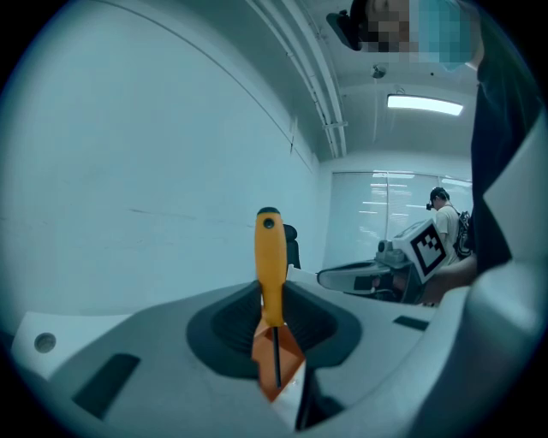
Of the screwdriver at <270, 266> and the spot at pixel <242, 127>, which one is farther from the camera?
My answer is the spot at pixel <242, 127>.
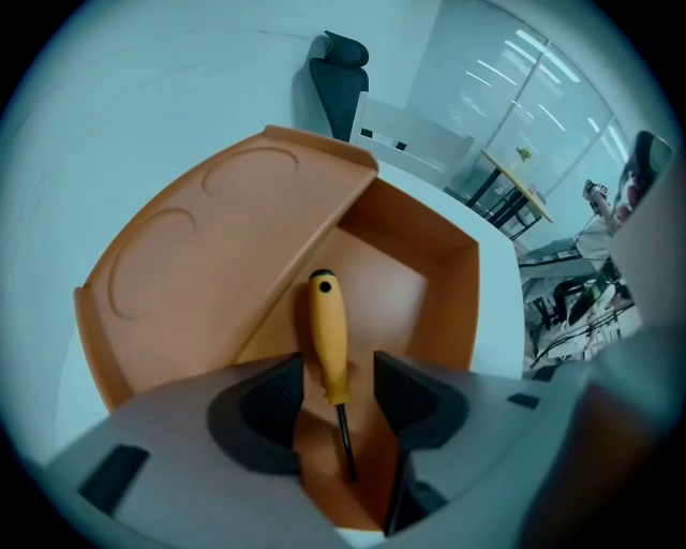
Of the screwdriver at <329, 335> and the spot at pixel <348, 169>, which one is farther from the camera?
My answer is the spot at pixel <348, 169>.
